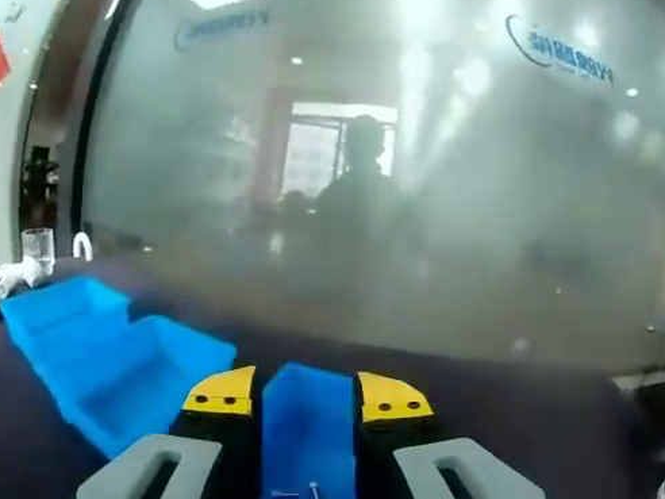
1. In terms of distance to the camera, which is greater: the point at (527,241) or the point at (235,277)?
The point at (235,277).
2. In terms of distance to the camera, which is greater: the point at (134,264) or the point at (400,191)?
The point at (134,264).
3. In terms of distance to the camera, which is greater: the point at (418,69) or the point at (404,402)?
The point at (418,69).
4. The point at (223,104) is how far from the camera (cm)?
Approximately 42.0 cm.
